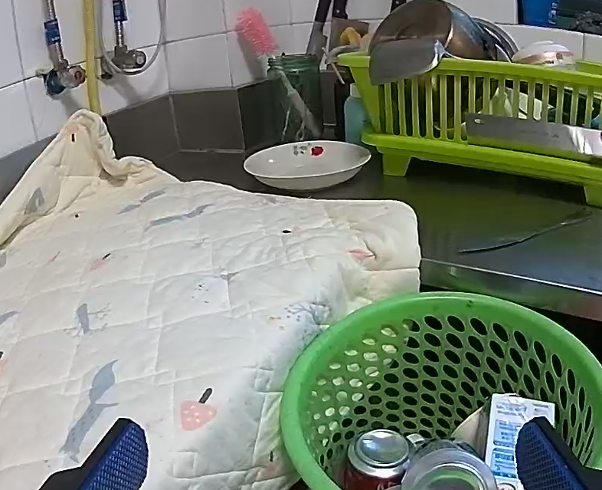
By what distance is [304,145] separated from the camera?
0.767 meters

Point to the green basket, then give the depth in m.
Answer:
(407, 330), 0.457 m

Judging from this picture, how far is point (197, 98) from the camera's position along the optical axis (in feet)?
2.850

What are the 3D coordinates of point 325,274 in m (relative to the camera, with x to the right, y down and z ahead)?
(0.023, 0.027, 0.432)

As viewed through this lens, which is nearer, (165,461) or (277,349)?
(165,461)

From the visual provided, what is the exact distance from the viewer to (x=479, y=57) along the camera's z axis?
57.1 cm

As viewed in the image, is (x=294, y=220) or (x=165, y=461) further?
(x=294, y=220)

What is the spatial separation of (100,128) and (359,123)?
16.21 inches

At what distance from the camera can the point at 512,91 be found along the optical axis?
535 mm

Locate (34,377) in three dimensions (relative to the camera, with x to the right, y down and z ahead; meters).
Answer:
(-0.221, 0.103, 0.333)

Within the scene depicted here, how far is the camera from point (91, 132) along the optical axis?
674 millimetres

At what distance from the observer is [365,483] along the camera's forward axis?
383mm

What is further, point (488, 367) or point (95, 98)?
point (95, 98)

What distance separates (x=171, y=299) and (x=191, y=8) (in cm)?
63.7

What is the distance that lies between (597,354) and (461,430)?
175mm

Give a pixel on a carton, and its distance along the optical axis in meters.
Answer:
(505, 445), 0.349 meters

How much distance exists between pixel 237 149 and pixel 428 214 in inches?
17.52

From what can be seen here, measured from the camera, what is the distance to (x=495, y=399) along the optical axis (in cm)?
37.9

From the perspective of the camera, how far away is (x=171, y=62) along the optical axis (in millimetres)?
880
